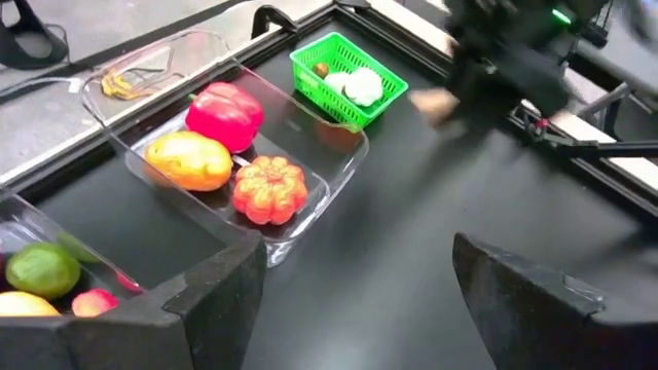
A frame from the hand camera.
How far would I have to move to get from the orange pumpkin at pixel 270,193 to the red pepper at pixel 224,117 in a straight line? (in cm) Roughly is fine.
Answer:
My estimate is 11 cm.
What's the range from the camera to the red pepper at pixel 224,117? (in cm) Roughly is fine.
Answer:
It's 38 cm away.
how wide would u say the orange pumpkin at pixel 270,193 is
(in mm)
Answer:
Maybe 78 mm.
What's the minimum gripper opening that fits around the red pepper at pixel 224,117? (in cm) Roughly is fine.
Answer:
My estimate is 8 cm.
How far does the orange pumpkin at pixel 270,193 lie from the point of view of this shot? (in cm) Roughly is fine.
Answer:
Roughly 35 cm from the viewpoint.
